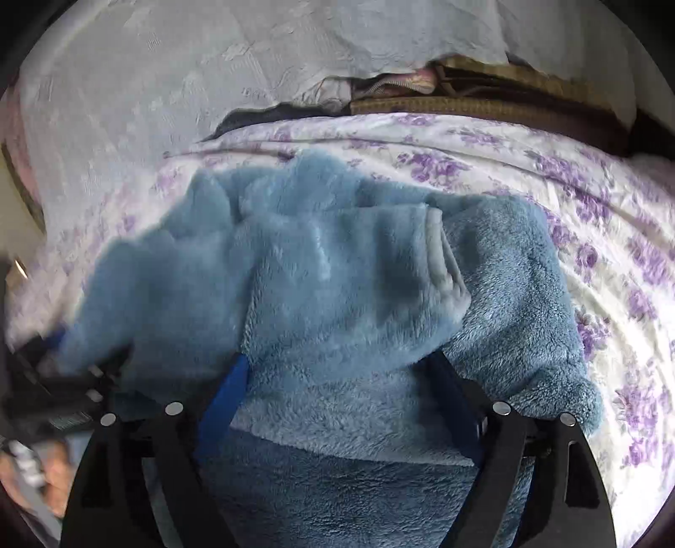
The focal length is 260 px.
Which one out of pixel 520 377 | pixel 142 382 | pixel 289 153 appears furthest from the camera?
pixel 289 153

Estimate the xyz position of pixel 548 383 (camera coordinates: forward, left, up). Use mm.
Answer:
(69, -79, -38)

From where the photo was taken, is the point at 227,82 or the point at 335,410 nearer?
the point at 335,410

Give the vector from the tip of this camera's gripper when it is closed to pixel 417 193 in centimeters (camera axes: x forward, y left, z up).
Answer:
(2.3, -4.9, 9.5)

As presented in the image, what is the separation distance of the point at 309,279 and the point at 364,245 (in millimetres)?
32

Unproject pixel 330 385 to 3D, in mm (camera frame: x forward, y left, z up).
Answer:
(92, 3, -38)

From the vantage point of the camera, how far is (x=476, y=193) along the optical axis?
0.541 ft

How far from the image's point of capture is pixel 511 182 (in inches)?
6.52

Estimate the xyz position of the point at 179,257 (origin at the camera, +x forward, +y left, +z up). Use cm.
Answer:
(13.8, 9.9, 1.7)

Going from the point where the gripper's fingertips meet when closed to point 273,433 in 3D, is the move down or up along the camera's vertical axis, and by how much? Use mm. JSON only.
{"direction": "down", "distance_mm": 21}

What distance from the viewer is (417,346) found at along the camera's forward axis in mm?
93

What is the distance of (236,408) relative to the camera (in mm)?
88

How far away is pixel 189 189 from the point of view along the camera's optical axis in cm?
20.2

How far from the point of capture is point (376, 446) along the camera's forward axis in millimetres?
77

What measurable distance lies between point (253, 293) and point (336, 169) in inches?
4.59

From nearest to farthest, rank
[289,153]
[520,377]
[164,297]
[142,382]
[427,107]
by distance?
[520,377] → [142,382] → [164,297] → [289,153] → [427,107]

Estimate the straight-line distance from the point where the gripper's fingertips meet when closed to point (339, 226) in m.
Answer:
0.068

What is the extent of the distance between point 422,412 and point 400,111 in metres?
0.460

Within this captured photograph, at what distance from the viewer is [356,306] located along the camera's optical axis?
0.106 metres

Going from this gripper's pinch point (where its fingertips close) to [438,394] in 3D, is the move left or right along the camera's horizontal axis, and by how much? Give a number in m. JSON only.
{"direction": "right", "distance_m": 0.035}

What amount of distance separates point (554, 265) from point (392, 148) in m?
0.174

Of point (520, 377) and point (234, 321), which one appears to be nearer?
point (520, 377)

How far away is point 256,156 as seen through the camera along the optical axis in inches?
11.21

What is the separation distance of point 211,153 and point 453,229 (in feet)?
1.297

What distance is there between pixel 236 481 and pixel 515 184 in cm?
26.1

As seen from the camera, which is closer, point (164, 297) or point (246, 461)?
point (246, 461)

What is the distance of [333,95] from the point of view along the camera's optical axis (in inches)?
15.29
